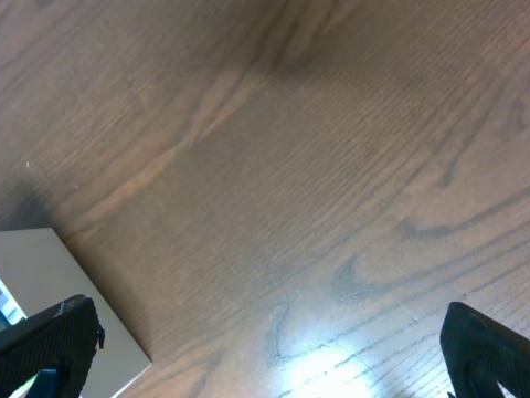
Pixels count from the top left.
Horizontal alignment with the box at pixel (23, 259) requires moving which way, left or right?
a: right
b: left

b

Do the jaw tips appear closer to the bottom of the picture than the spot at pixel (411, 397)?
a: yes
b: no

b

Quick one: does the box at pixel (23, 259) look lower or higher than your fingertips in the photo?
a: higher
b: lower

a

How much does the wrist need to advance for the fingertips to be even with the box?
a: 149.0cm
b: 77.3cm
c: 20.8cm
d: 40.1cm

c

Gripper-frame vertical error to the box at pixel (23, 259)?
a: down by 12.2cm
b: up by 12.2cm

a

